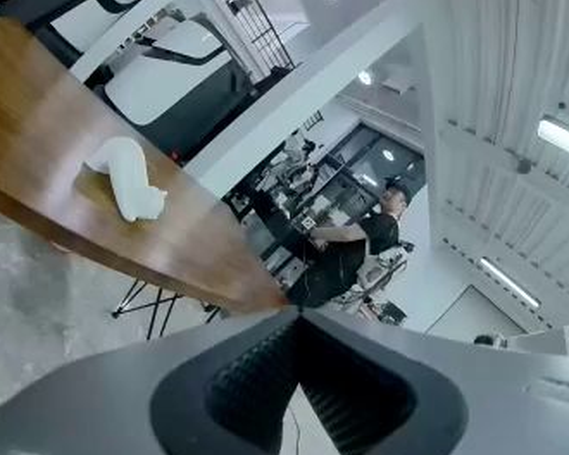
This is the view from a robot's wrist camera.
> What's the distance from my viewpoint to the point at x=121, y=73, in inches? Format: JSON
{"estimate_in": 51.8}
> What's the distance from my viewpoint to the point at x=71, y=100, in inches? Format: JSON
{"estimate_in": 17.7}
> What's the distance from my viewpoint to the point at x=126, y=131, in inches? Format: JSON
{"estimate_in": 25.2}
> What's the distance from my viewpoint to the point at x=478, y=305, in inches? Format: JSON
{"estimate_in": 185.3}
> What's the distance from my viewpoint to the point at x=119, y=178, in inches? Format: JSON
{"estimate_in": 15.4}
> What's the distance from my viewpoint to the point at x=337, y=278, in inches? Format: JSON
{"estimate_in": 68.4}
